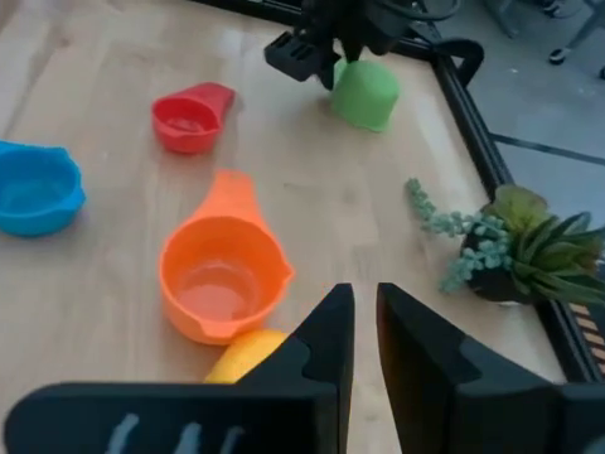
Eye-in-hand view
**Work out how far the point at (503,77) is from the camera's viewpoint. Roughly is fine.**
approximately 2670 millimeters

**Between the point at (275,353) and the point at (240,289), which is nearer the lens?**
the point at (275,353)

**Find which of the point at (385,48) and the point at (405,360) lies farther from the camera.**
the point at (385,48)

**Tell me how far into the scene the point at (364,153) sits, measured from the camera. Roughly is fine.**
approximately 458 millimeters

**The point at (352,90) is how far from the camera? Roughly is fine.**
approximately 465 millimeters

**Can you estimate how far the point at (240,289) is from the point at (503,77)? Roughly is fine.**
approximately 2942 millimeters

